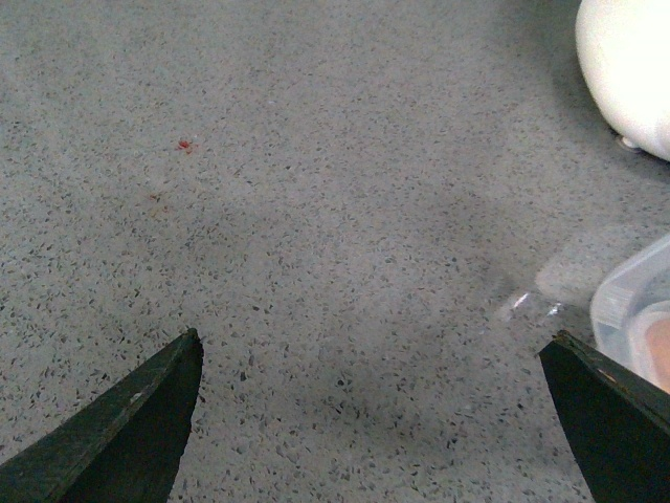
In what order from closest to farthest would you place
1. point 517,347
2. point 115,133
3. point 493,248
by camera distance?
point 517,347, point 493,248, point 115,133

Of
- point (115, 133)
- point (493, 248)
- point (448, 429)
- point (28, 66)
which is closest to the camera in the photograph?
point (448, 429)

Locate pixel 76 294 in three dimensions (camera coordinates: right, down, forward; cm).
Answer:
(-12.5, 1.8, 20.2)

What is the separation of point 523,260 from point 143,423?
0.213 m

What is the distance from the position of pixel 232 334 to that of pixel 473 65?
11.57 inches

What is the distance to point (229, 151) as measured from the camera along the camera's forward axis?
0.265m

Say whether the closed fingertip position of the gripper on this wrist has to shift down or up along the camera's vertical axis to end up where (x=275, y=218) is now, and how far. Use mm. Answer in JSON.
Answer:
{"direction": "up", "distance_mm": 44}

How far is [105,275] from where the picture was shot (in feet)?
0.684

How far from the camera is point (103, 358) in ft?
0.606

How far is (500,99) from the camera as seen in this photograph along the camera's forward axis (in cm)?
31.8

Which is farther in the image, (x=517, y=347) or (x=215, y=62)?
(x=215, y=62)

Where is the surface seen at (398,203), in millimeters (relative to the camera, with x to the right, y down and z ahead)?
(38, -32, 250)

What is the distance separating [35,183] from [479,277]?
25.7cm

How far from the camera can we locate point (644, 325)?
0.166 metres

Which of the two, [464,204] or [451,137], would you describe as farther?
[451,137]

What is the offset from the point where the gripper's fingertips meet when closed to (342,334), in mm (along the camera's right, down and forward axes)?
(-5, 15, 98)

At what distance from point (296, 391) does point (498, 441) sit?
8.9cm

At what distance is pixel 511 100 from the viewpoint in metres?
0.318

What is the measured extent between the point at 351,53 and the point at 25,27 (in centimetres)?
25.8

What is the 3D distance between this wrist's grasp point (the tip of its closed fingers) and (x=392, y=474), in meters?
0.094

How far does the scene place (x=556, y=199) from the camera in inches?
10.26

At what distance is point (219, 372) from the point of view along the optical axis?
18.5cm

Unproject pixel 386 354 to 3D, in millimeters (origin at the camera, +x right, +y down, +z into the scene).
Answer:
(24, 45, 195)

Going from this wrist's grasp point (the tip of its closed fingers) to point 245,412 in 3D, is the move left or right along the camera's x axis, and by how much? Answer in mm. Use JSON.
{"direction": "left", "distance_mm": 47}

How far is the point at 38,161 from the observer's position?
24.9 centimetres

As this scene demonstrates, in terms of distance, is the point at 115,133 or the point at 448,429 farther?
the point at 115,133

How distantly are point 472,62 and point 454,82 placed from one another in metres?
0.036
